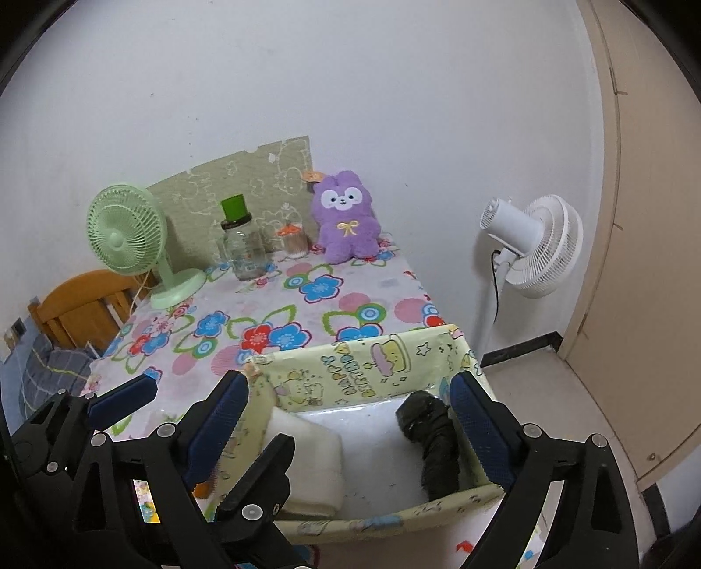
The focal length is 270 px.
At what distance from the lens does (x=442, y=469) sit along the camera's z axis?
164 millimetres

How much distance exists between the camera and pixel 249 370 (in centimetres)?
22.0

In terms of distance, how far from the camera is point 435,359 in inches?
9.53

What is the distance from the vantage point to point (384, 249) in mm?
600

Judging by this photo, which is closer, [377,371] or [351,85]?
[377,371]

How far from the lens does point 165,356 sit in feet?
1.302

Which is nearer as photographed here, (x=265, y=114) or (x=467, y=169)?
(x=265, y=114)

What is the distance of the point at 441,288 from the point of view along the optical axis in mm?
824

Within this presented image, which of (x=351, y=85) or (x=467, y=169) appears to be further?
(x=467, y=169)

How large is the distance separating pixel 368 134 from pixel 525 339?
111.3 centimetres

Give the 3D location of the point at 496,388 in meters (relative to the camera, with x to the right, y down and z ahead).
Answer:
(0.667, 0.397, 1.038)

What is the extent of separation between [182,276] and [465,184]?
804 millimetres

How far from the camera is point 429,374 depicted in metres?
0.250

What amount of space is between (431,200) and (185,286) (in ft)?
2.196

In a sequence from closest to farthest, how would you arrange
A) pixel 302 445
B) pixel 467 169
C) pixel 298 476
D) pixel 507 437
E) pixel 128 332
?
pixel 507 437, pixel 298 476, pixel 302 445, pixel 128 332, pixel 467 169

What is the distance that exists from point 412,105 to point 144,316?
83.7cm

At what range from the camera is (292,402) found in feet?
0.844

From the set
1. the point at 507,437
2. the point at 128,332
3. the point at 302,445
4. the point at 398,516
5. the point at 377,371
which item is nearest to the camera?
the point at 507,437

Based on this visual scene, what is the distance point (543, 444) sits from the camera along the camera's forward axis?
0.186 ft

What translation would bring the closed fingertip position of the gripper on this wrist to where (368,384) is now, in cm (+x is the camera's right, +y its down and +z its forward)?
(1.8, 4.4, 11.9)

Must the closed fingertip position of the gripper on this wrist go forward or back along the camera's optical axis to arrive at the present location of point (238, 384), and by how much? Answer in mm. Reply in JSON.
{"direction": "back", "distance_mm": 29}

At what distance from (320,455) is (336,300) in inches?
11.71

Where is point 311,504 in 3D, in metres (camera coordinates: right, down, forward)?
(-0.027, 0.149, 0.155)

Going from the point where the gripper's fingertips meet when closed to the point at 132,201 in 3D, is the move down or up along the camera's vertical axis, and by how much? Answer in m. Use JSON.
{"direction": "up", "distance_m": 0.228}

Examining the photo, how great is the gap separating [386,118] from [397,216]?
0.261 meters

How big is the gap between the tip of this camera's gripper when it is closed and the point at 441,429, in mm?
118

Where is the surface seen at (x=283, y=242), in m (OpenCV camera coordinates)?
(-0.155, -0.137, 0.624)
